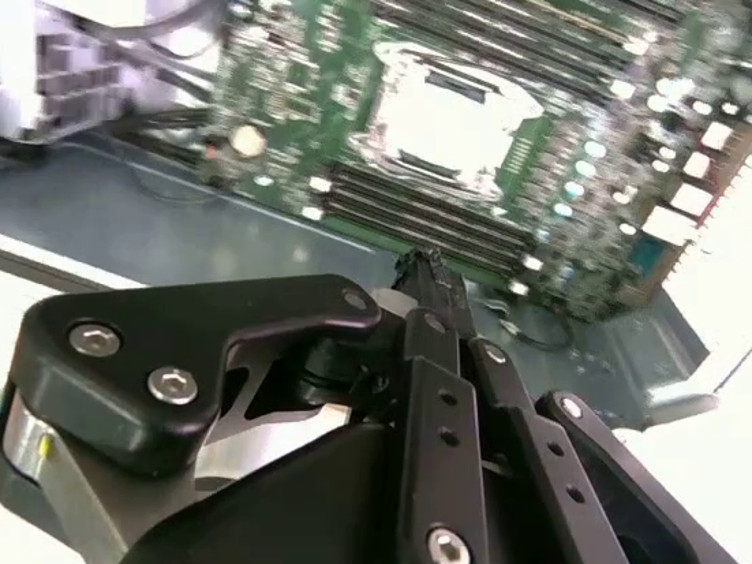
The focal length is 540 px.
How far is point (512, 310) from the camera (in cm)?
38.1
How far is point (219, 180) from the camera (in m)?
0.375
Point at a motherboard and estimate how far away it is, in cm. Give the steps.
Location: (520, 137)
Endpoints: (205, 160), (692, 160)
Apparent span = 692 − 205 = 487 px
Actual span ≈ 31.5 cm
Distance = focal length × actual span ÷ apparent span = 540 × 31.5 ÷ 487 = 34.9 cm
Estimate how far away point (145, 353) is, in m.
0.077
